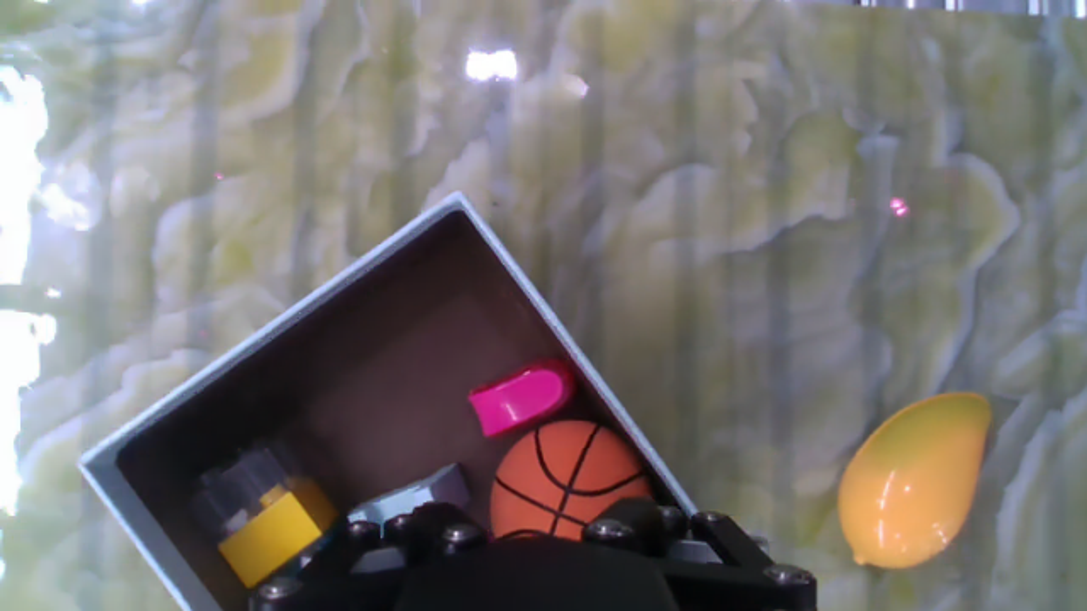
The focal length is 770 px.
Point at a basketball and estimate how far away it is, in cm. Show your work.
Position in the image: (571, 469)
Endpoints: (496, 480), (647, 480)
Size in the image = 647 - 496 = 151 px
Actual size ≈ 5.3 cm
Depth = focal length · actual size / size in the image = 770 · 5.3 / 151 = 27.0 cm
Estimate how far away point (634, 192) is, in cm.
32.2
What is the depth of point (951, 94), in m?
0.334
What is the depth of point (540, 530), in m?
0.254
